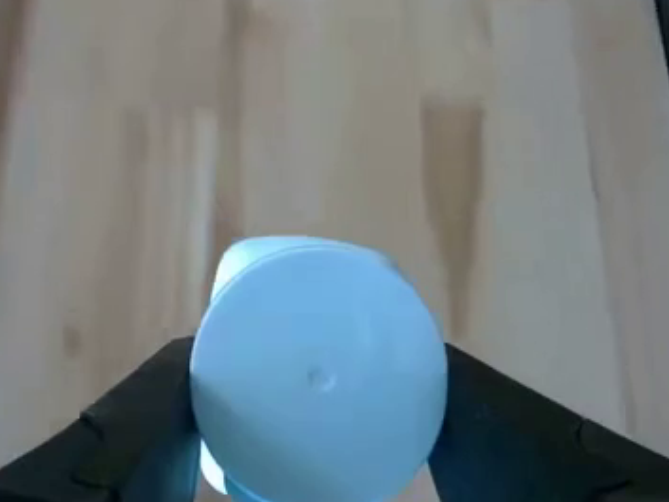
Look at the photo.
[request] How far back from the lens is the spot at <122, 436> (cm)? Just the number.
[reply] 6.6
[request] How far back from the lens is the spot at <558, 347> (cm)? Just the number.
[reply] 27.8
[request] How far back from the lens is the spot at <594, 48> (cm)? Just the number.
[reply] 32.9
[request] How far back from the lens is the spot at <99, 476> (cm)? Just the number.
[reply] 5.8
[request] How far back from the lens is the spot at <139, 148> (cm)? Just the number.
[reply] 25.9
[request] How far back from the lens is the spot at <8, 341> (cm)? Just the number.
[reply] 22.6
